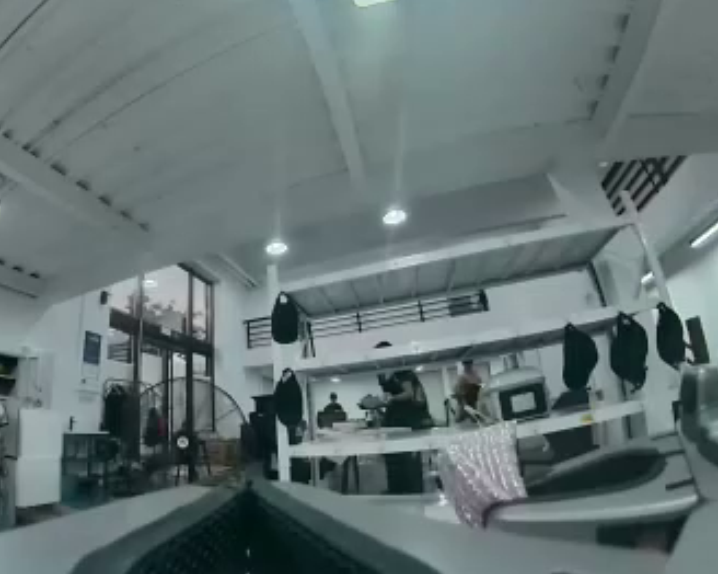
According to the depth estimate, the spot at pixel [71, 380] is 292 cm from the camera.
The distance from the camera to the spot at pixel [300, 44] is 158 cm.
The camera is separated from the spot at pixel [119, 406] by 349 cm.
